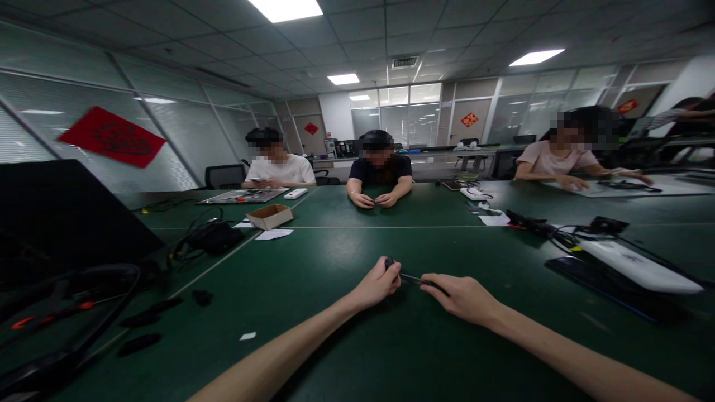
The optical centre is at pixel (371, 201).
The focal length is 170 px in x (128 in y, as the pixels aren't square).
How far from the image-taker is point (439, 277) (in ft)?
1.026

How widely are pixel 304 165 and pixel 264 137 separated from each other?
347mm

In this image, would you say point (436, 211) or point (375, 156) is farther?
point (375, 156)

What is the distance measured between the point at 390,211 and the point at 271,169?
3.791ft

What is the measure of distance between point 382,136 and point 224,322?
1.032m

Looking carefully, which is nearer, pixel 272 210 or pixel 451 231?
pixel 451 231

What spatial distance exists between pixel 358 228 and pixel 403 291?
313 mm

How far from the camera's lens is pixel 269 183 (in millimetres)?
1107

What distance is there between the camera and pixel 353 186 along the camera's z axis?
947mm

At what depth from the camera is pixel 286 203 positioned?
0.931m

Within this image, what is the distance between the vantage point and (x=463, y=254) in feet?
1.524

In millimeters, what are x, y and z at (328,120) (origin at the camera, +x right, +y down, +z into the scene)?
(-1230, -3104, 4997)

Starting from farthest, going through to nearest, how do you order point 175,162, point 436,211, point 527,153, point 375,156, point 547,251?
point 175,162 → point 527,153 → point 375,156 → point 436,211 → point 547,251

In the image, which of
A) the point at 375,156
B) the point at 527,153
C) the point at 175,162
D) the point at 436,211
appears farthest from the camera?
the point at 175,162

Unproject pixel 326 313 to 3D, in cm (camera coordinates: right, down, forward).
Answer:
(-6.9, 23.1, 27.0)

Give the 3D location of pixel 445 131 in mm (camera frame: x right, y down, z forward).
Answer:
(2084, -2625, 4867)

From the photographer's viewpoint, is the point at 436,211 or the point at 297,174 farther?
the point at 297,174

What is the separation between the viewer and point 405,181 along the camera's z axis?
3.170 feet

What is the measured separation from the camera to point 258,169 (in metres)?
1.386

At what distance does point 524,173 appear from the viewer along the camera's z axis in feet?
3.823

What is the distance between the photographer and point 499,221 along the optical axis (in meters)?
0.610

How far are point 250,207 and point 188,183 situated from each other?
3639mm

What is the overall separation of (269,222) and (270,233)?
5.7cm
